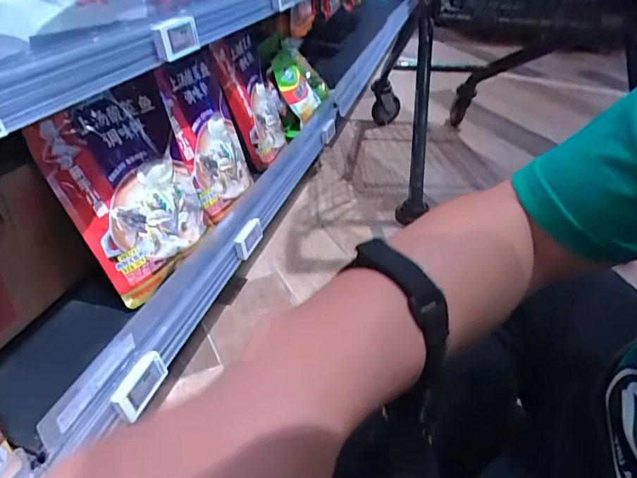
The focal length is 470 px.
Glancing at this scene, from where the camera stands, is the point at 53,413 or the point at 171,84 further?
the point at 171,84

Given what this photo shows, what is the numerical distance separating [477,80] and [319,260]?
0.77m

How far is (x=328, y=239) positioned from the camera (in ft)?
2.99

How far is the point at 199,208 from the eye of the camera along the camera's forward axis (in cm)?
66.4

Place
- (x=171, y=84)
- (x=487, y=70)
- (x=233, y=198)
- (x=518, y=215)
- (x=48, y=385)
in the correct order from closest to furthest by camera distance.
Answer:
(x=518, y=215), (x=48, y=385), (x=171, y=84), (x=233, y=198), (x=487, y=70)

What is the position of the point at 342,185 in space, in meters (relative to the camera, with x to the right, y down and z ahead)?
(0.054, -0.124, 1.077)

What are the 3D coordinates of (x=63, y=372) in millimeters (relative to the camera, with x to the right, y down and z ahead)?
(-275, 144, 504)

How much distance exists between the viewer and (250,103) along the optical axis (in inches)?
30.46

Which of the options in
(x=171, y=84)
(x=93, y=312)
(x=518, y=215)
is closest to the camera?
(x=518, y=215)

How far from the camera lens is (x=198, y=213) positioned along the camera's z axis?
660 millimetres

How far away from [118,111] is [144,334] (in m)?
0.27

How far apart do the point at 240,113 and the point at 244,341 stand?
372mm

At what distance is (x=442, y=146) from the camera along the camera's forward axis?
4.002 ft

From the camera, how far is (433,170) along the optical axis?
1.10 m

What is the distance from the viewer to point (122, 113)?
57.5cm

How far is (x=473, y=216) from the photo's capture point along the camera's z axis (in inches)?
11.87

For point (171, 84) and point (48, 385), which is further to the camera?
point (171, 84)

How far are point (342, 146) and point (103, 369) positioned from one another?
2.732 feet

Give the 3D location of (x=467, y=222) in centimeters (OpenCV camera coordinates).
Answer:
(9.4, -1.0, 29.4)

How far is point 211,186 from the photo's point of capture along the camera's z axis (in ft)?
2.23

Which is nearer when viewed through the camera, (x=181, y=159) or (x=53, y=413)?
(x=53, y=413)

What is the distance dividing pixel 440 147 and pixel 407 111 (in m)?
0.20

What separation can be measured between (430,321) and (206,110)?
0.56 meters
